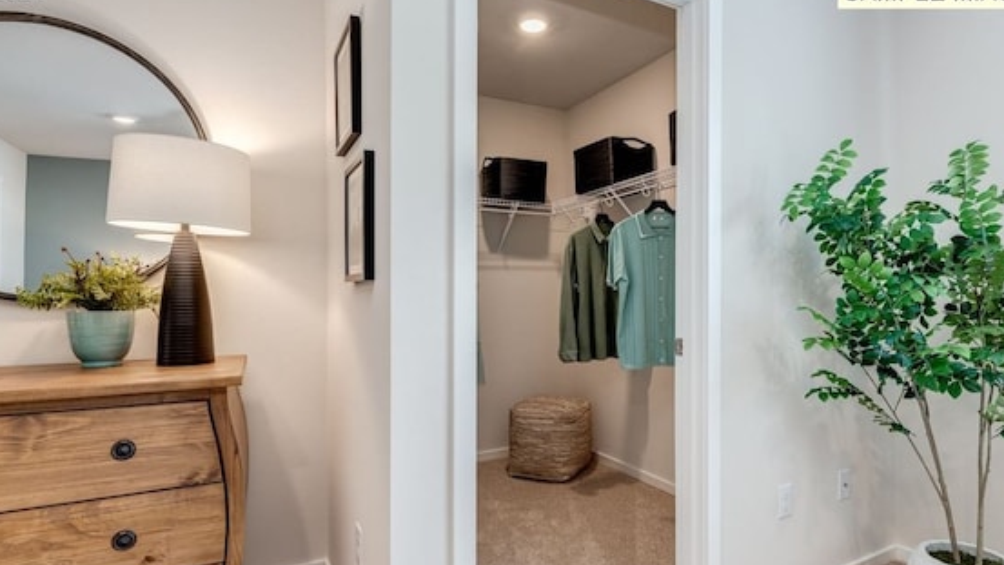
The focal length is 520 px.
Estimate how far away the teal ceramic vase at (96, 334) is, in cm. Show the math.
Edge pixels: (67, 332), (134, 332)
Physical size ~ 19.4 cm
Size in the image = 134 - 67 = 67 px
Distance = focal length * physical size / size in the image = 520 * 19.4 / 67 = 150.6 cm
